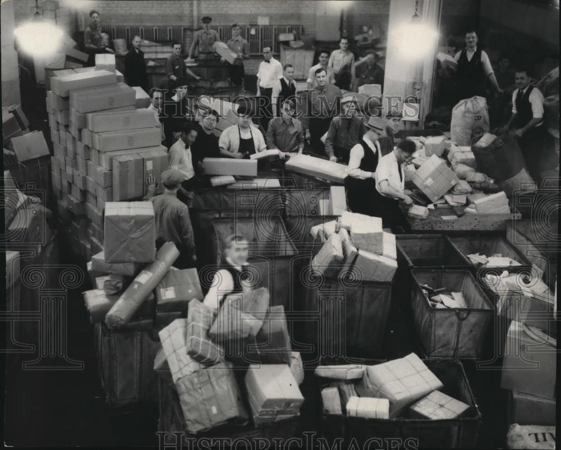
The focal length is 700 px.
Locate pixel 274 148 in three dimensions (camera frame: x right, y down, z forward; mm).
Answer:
(-80, -938, 8617)

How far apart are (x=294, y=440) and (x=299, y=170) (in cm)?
394

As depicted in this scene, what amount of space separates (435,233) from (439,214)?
1.43 ft

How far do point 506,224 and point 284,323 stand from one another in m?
3.75

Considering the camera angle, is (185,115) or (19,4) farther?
(19,4)

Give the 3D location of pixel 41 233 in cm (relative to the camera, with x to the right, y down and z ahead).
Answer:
(-230, 8, 673)

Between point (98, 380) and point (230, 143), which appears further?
point (230, 143)

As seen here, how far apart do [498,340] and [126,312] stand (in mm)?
3207

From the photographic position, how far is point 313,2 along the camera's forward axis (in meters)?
19.2

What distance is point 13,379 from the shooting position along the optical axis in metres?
6.03

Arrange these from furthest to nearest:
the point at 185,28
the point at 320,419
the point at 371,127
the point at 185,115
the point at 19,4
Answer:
the point at 185,28 > the point at 19,4 > the point at 185,115 > the point at 371,127 > the point at 320,419

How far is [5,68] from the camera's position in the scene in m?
12.2

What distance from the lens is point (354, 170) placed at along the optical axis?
7688 mm

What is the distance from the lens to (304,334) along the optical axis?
21.6 feet

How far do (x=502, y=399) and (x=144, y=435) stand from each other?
3.02 metres

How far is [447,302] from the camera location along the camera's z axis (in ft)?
21.4

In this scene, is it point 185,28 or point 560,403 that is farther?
point 185,28

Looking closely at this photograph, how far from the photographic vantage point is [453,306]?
650cm

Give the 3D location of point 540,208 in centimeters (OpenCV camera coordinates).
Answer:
(299, -19, 802)

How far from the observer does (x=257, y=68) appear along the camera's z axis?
17766 millimetres

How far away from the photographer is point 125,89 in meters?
7.45

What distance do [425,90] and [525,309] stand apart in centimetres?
589

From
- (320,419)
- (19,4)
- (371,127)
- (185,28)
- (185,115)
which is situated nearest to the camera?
(320,419)
